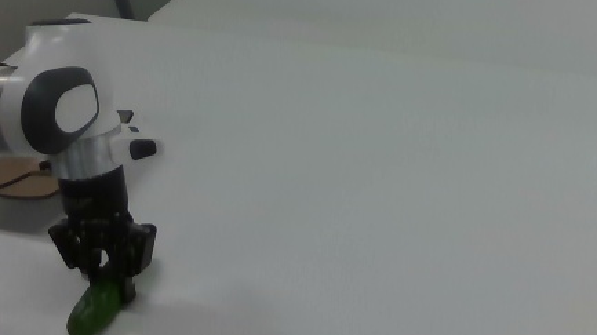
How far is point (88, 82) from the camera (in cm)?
90.2
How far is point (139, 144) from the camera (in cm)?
98.3
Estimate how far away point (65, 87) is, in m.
0.86
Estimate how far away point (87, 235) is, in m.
1.01
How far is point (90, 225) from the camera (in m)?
1.01
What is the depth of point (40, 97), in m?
0.84
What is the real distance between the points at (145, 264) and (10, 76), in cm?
30.0
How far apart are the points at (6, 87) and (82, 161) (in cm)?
14.1
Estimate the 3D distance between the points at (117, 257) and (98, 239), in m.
0.03
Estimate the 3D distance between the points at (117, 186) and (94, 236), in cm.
7.6
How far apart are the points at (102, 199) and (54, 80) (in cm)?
17.9
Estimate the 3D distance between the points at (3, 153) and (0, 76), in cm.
8.1
